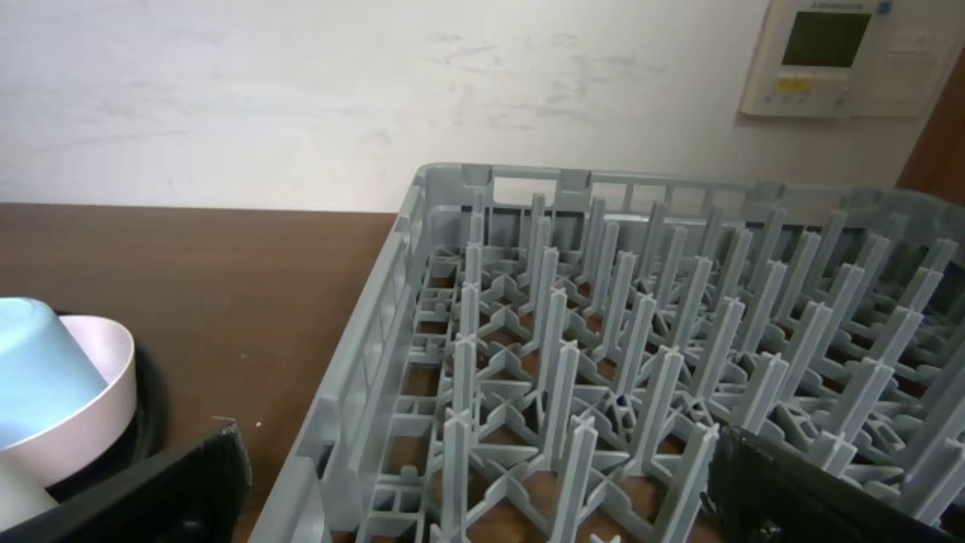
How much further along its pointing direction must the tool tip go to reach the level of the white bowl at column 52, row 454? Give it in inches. 4.8 inches
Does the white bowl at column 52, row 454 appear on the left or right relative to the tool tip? left
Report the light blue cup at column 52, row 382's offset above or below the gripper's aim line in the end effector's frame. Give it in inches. down: 3.6 inches
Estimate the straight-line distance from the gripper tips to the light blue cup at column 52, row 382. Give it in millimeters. 285 millimeters
